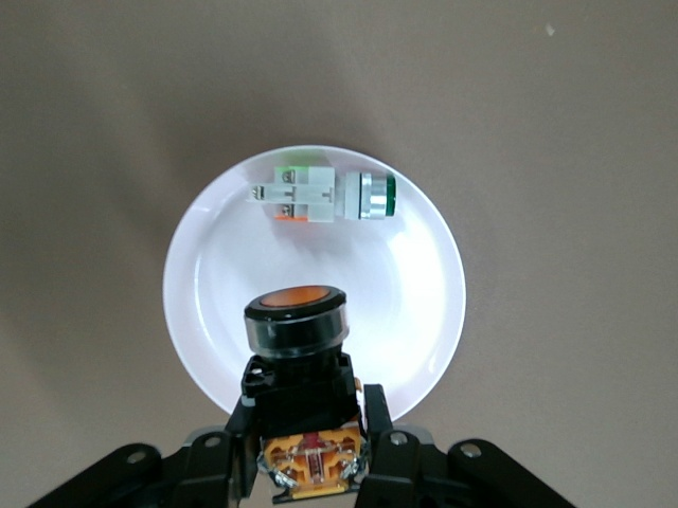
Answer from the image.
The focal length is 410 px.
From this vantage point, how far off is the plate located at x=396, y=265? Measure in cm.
26.0 centimetres
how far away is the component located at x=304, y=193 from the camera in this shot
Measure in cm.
22.3 centimetres
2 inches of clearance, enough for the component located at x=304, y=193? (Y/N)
Y
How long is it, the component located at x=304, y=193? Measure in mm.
81 millimetres
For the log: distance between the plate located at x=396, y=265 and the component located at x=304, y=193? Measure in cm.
7.7 centimetres
